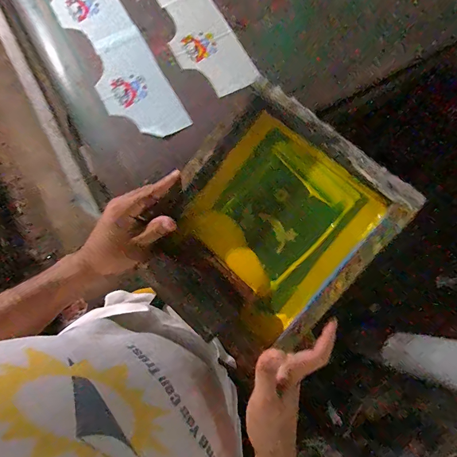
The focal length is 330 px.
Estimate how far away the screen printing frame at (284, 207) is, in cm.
41.3
